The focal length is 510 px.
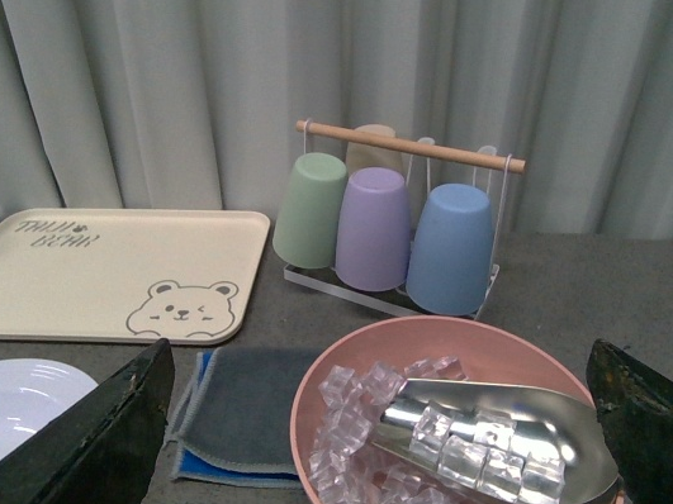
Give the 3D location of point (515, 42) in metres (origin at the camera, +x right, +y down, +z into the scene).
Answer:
(0.210, -0.247, 0.587)

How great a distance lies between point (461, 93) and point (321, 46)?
0.650 feet

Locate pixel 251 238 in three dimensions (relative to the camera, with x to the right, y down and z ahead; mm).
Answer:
(-116, -18, 687)

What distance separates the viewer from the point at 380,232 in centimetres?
47.4

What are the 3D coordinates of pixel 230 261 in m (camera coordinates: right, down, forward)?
(-0.135, 0.012, 0.639)

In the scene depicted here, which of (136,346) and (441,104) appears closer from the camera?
(136,346)

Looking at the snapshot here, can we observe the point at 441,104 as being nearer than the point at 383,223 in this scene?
No

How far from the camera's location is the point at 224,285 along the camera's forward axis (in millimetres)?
597

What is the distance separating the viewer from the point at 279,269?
632mm

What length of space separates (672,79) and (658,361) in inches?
14.13

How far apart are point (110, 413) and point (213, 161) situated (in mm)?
648

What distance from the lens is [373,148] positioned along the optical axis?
55.9 cm

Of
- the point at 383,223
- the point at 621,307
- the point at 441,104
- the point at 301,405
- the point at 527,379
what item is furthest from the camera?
the point at 441,104

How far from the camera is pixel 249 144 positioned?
0.67 metres

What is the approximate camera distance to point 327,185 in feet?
1.61

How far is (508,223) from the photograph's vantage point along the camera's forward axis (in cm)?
75.0

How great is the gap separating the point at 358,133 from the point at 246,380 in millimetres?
285

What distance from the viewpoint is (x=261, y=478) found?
1.262 feet

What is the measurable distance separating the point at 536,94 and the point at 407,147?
0.818 ft

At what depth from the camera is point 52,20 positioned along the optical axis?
57.5 cm

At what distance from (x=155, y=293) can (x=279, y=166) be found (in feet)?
0.76

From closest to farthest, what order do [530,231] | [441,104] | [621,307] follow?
[621,307] < [441,104] < [530,231]

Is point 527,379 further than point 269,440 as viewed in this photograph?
No
